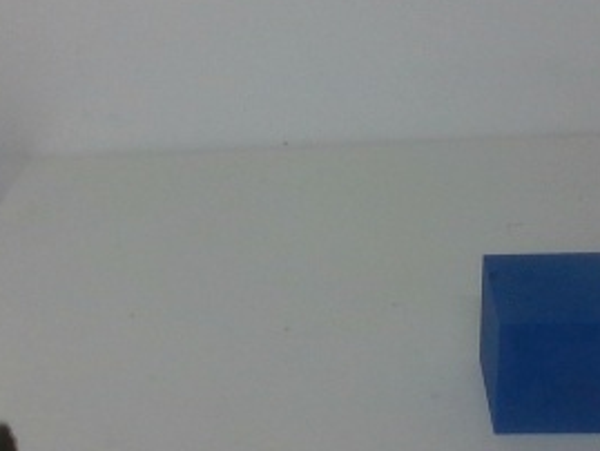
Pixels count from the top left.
For this photo, is the surface at (482,177) or the blue cube seen at (558,342) closer to the camera?
The blue cube seen at (558,342).

Which one is deeper in the image, the surface at (536,175) or the surface at (126,320)?
The surface at (536,175).

Compute the depth of the surface at (349,248) in camera coordinates. Answer in millimeters.
529 mm.

